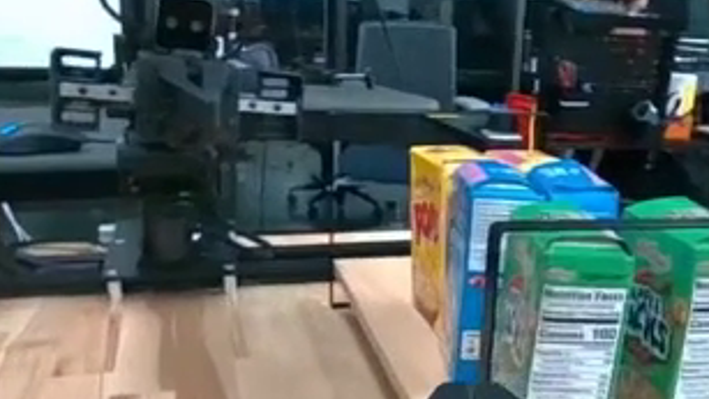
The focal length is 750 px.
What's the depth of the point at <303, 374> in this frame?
55.3 cm.
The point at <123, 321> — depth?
65.6 cm.
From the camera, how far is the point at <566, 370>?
30.5 cm.
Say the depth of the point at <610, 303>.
30.0 cm.
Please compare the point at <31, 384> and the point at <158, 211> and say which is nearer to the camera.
The point at <31, 384>.
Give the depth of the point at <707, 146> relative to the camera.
263.9 cm.
